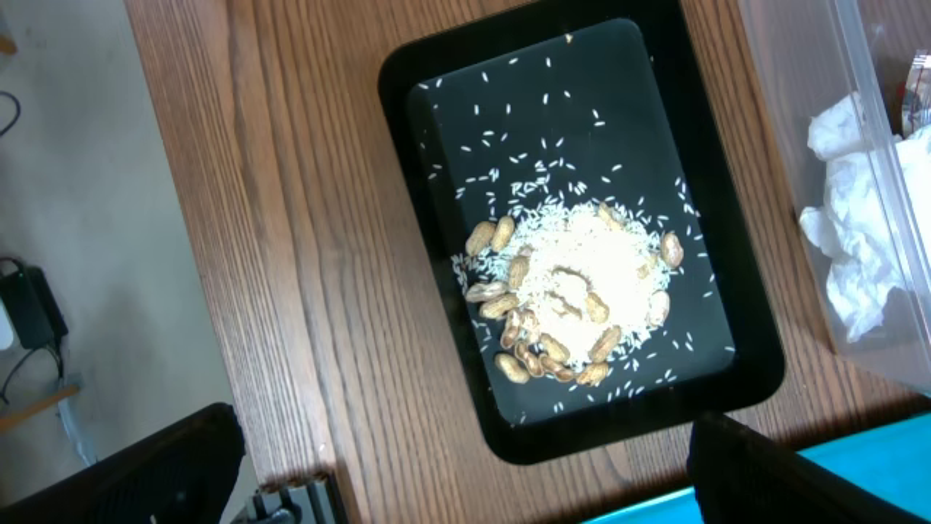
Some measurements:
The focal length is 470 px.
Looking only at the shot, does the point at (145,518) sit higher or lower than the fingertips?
Lower
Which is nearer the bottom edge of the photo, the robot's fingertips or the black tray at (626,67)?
The robot's fingertips
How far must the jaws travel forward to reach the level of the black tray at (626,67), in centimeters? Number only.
27.2
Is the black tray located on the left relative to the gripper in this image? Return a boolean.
False
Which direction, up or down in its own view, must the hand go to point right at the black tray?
up
